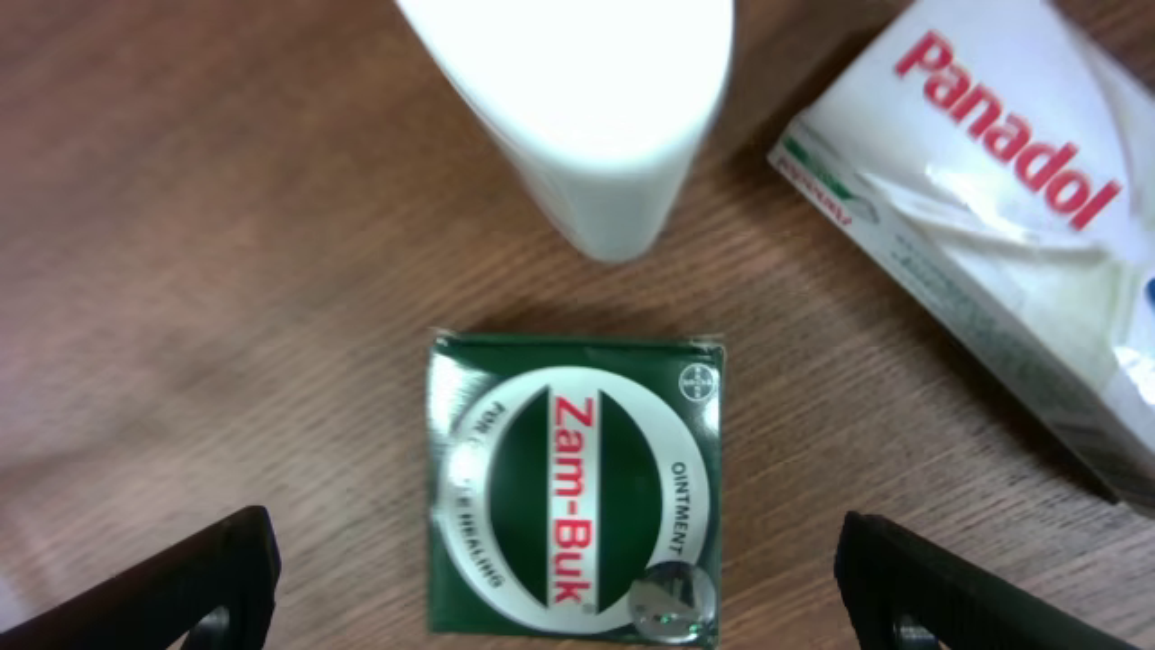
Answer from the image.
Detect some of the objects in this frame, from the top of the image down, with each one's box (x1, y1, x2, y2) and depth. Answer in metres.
- white Panadol box: [769, 0, 1155, 513], 0.112 m
- white plastic bottle: [399, 0, 733, 262], 0.053 m
- green ointment box: [428, 332, 724, 646], 0.118 m

